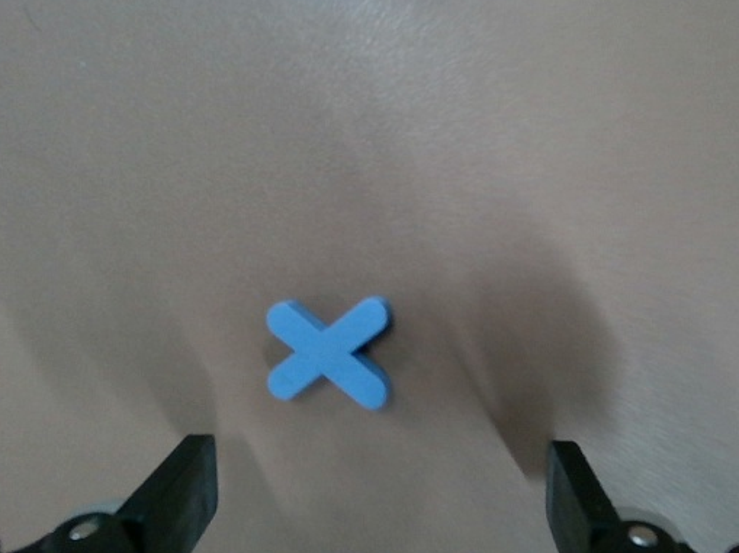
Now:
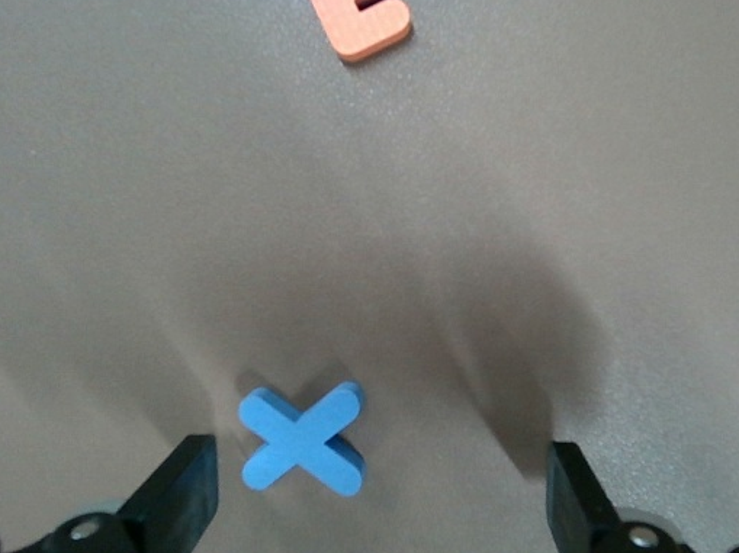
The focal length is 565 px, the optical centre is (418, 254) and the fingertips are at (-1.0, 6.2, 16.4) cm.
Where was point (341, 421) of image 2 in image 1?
[368, 331]
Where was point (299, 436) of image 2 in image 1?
[325, 345]
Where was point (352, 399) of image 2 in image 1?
[379, 311]
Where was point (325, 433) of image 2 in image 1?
[351, 342]
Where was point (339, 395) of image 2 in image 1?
[367, 307]
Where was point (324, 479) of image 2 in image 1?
[348, 390]
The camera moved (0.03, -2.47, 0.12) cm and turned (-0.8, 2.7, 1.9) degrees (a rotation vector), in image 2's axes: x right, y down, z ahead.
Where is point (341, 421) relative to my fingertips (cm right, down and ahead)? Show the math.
In image 1: (368, 331)
Lens distortion: small
Without the rotation = (368, 331) rotated by (0.8, -2.7, -1.9) degrees = (344, 325)
Shift in y = 325 − 421 = -96 px
Pixels from centre = 325 − 254 = 71 px
Depth = (focal length × move down − pixels from centre × move ahead) ÷ shift = (565 × (-2.47) − 71 × 0.12) ÷ (-96) = (-1395.55 − 8.52) ÷ (-96) = -1404.07 ÷ (-96) = 14.6 cm
Right of the camera = (x − centre x) × depth ÷ focal length = (341 − 418) × 14.6 ÷ 565 = -2.0 cm
Down from the camera = (y − centre y) × depth ÷ focal length = (421 − 254) × 14.6 ÷ 565 = 4.3 cm
Offset = (right, down, depth) − fingertips = (-2.0, 4.3, 14.6) − (-1.0, 6.2, 16.4) = (-1.0, -1.9, -1.8) cm
Would closing now pinch that exact spot? no
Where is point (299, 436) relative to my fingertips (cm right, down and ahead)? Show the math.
In image 1: (325, 345)
Lens distortion: small
Without the rotation = (325, 345) rotated by (0.8, -2.7, -1.9) degrees = (301, 341)
Shift in y = 341 − 436 = -95 px
Pixels from centre = 341 − 254 = 87 px
Depth = (focal length × move down − pixels from centre × move ahead) ÷ shift = (565 × (-2.47) − 87 × 0.12) ÷ (-95) = (-1395.55 − 10.44) ÷ (-95) = -1405.99 ÷ (-95) = 14.8 cm
Right of the camera = (x − centre x) × depth ÷ focal length = (299 − 418) × 14.8 ÷ 565 = -3.1 cm
Down from the camera = (y − centre y) × depth ÷ focal length = (436 − 254) × 14.8 ÷ 565 = 4.8 cm
Offset = (right, down, depth) − fingertips = (-3.1, 4.8, 14.8) − (-1.0, 6.2, 16.4) = (-2.1, -1.4, -1.6) cm
Would closing now pinch that exact spot? maybe
